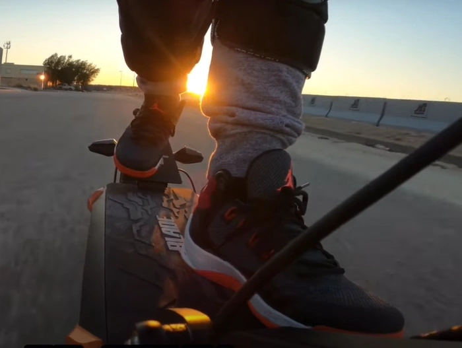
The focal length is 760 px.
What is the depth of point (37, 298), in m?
1.10
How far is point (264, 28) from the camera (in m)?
1.01
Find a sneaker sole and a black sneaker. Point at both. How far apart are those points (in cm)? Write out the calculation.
Sneaker sole: at (235, 283), depth ≈ 95.3 cm
Black sneaker: at (261, 235), depth ≈ 93.5 cm
Gap in the image plane ≈ 6.9 cm
Depth gap = 95.3 - 93.5 = 1.8 cm
Total distance = √(gap in the image plane² + depth gap²) = √(6.9² + 1.8²) = 7.1 cm
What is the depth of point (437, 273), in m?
1.31
